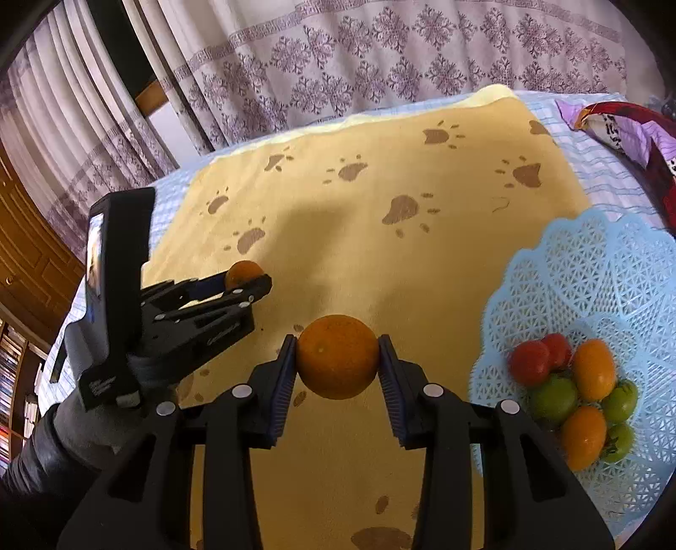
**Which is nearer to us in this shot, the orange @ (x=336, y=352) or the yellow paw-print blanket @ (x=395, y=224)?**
orange

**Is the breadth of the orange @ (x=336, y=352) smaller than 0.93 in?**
No

